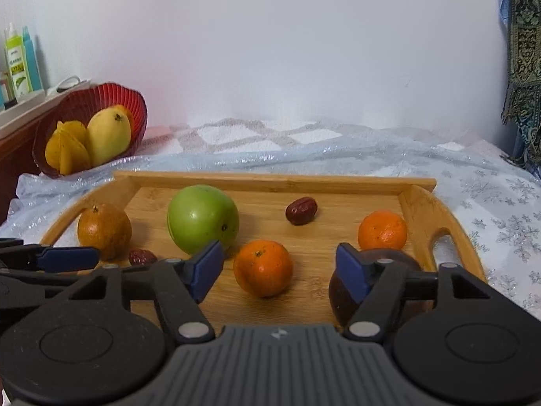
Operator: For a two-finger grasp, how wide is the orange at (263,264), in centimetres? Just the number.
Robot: 4.2
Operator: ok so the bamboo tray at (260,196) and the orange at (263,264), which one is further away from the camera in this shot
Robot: bamboo tray
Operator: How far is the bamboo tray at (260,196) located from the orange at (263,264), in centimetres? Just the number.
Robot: 12.5
